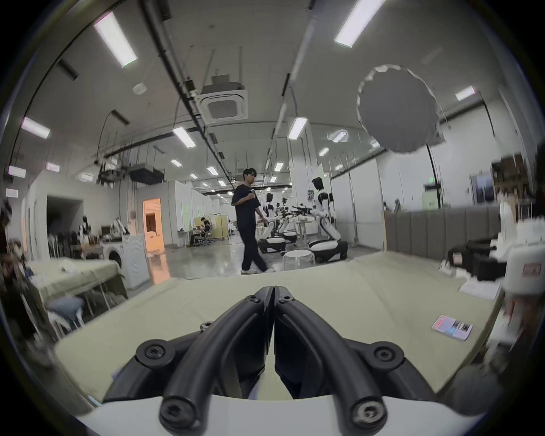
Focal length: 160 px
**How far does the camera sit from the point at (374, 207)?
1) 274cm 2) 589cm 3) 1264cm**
1)

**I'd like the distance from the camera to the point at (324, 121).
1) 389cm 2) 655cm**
2)

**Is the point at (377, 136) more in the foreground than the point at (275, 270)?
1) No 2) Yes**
2)

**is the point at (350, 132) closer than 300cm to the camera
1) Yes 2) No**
2)

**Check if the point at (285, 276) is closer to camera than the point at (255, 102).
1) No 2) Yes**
2)

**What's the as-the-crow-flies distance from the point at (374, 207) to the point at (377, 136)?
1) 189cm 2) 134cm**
1)

